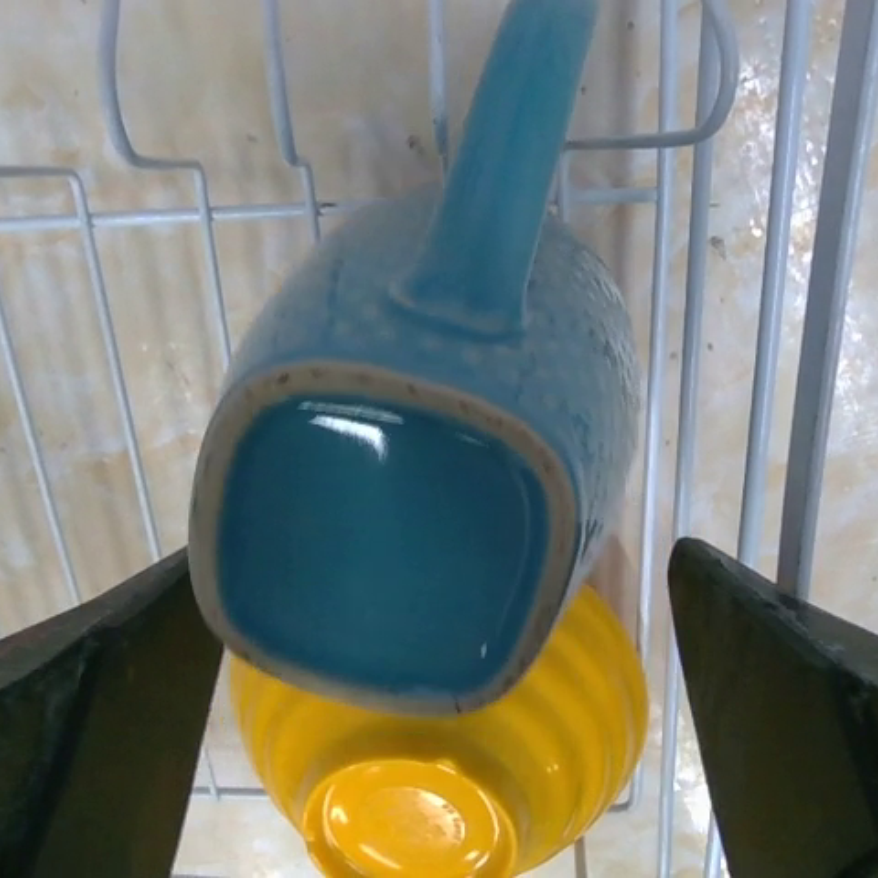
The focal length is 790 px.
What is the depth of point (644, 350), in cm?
22.1
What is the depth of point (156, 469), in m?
0.25
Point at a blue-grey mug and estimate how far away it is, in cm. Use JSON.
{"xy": [416, 458], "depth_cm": 9.6}
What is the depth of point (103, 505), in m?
0.26
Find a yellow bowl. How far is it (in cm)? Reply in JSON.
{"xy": [463, 794], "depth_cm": 18.6}
